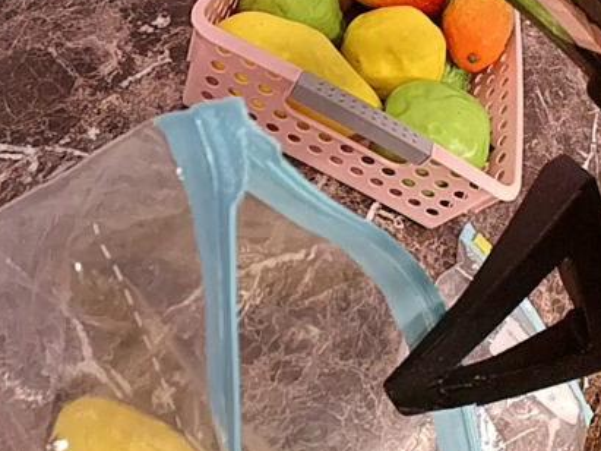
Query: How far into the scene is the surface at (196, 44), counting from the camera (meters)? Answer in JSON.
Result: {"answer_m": 0.250}
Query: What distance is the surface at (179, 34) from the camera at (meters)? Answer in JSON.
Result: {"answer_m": 0.335}
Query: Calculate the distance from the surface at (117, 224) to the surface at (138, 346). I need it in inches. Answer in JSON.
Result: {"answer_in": 2.7}
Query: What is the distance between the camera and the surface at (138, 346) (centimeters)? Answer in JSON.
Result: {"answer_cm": 24.6}
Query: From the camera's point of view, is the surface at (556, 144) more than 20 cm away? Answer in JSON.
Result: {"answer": true}
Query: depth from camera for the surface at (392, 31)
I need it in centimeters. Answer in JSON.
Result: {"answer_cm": 32.2}
